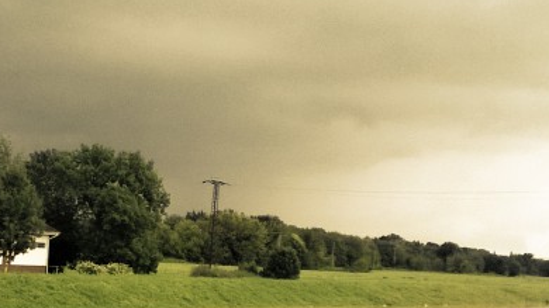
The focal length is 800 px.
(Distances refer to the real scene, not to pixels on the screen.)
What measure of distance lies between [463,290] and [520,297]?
6935 millimetres

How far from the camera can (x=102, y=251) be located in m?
47.6

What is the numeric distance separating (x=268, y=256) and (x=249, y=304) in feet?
48.9

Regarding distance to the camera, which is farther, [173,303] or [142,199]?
[142,199]

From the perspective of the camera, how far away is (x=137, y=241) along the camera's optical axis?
157 ft

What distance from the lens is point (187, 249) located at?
75189mm

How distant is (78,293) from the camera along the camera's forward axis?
1401 inches

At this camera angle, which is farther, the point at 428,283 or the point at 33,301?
the point at 428,283

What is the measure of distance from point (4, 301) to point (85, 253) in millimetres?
16076

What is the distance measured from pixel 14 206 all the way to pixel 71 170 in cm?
1162

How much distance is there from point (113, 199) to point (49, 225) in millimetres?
5331

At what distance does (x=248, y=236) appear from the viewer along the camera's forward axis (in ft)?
232

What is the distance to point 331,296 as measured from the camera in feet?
168

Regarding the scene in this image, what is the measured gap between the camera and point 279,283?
165ft

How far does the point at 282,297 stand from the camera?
47513 mm

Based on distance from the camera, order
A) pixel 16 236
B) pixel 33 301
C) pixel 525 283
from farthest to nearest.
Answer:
1. pixel 525 283
2. pixel 16 236
3. pixel 33 301

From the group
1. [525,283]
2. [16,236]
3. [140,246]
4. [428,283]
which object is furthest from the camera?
[525,283]

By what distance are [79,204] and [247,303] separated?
13.3 meters

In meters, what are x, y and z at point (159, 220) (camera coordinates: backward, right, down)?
(-51.26, -7.42, 4.29)

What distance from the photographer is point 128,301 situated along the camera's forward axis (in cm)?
3762

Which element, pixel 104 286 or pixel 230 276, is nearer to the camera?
pixel 104 286

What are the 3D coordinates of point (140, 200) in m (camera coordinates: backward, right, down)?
(-49.90, -8.48, 2.94)

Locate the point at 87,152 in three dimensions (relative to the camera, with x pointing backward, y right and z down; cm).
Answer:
(-5159, -1222, -10)
